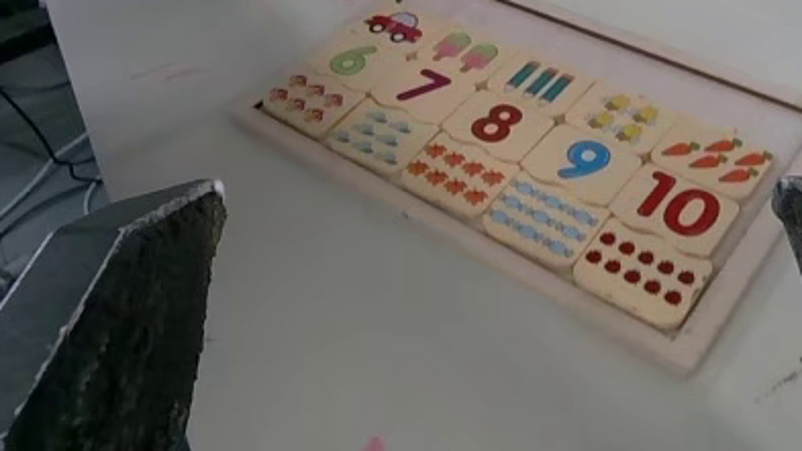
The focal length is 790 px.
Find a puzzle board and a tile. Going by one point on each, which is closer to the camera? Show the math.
Puzzle board: pixel (603, 164), depth ≈ 27.3 cm
Tile: pixel (625, 266), depth ≈ 24.2 cm
Depths: 24.2 < 27.3
Answer: tile
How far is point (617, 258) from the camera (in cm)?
24.5
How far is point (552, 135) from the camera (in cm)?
28.6
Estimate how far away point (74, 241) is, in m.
0.074
